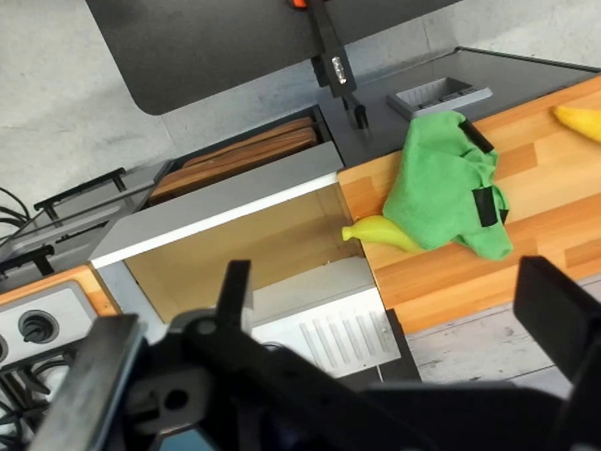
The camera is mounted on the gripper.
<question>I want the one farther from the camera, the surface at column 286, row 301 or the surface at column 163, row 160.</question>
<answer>the surface at column 163, row 160</answer>
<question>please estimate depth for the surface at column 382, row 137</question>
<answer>60.8 cm</answer>
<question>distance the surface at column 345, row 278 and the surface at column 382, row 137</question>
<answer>20.3 cm</answer>
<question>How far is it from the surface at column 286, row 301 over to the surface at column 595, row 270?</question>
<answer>39.2 cm</answer>
